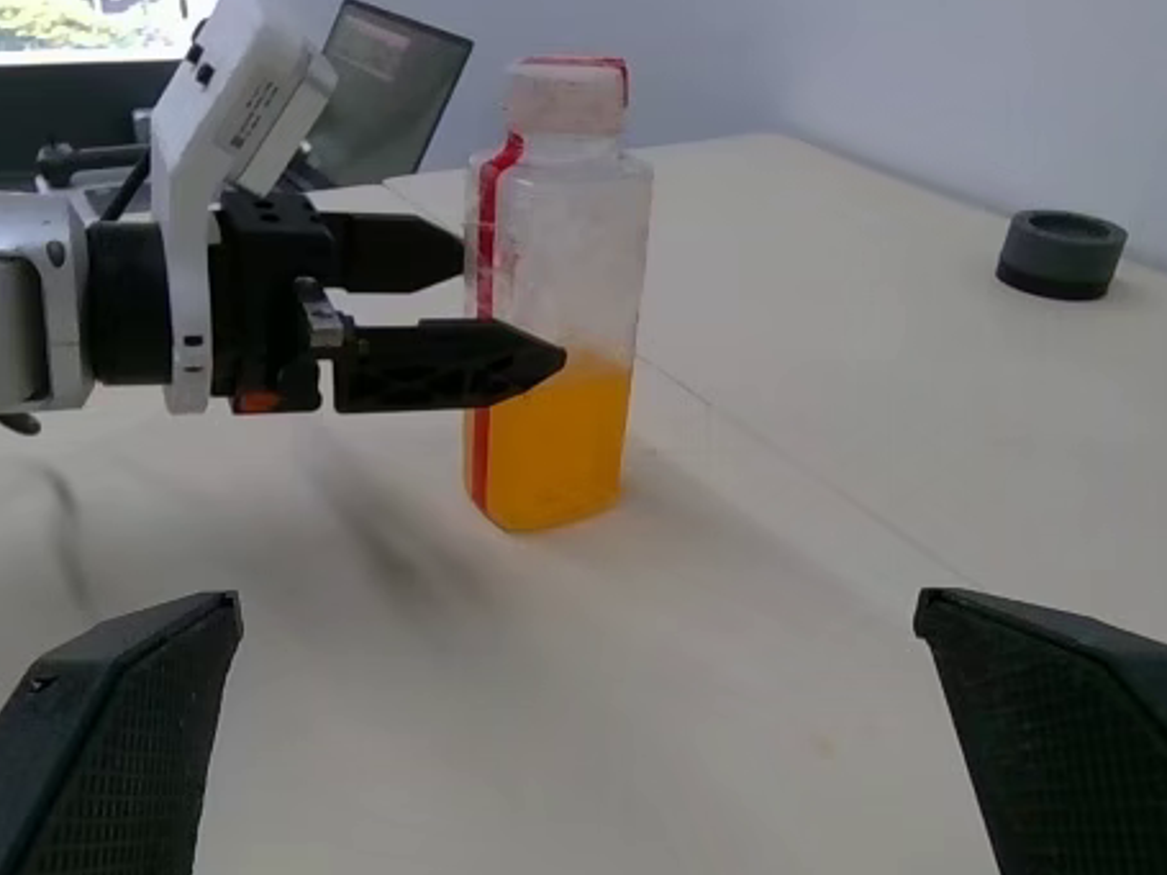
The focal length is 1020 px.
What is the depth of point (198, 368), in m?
0.29
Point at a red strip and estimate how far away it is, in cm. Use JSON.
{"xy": [511, 150], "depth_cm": 32.6}
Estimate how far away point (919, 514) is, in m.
0.40
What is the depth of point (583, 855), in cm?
26.0
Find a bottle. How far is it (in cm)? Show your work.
Position in the image: (557, 214)
Edge pixels: (555, 525), (560, 58)
Apparent size = √((560 − 555)² + (525 − 58)²) = 467 px
Real size ≈ 16.1 cm
Depth = focal length × real size ÷ apparent size = 1020 × 16.1 ÷ 467 = 35.2 cm
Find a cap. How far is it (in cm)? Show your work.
Position in the image: (562, 93)
Edge pixels: (509, 94), (627, 94)
Apparent size = 627 − 509 = 118 px
Real size ≈ 3.7 cm
Depth = focal length × real size ÷ apparent size = 1020 × 3.7 ÷ 118 = 32.0 cm
